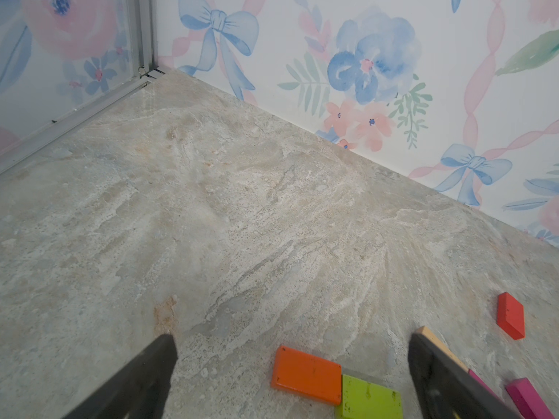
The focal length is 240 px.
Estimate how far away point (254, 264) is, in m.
0.273
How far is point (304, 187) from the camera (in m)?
0.380
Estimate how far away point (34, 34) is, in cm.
29.2
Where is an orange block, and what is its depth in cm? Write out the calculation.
Location: (306, 374)
Endpoints: (273, 365), (342, 385)
Size in pixels = sqrt((342 - 273)**2 + (385 - 365)**2) = 72 px
Physical size ~ 6.3 cm
Depth = focal length * physical size / size in pixels = 240 * 6.3 / 72 = 21.0 cm
